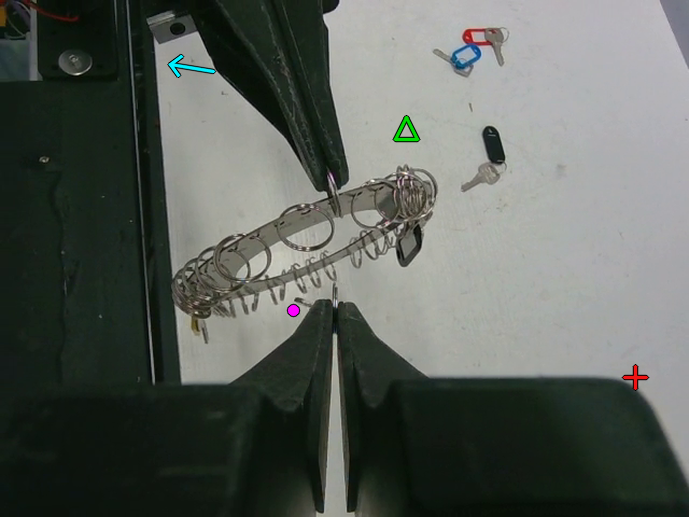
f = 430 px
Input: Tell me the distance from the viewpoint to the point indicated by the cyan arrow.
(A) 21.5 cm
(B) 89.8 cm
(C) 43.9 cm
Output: C
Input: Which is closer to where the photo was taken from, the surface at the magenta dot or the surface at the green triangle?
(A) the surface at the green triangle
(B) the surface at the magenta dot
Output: B
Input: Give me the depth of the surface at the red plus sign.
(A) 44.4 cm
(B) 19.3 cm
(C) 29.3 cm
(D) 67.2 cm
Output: A
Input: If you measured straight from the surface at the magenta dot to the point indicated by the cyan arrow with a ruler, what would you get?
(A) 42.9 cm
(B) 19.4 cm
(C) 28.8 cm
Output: C
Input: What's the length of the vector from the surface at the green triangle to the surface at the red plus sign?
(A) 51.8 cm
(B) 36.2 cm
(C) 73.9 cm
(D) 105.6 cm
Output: B
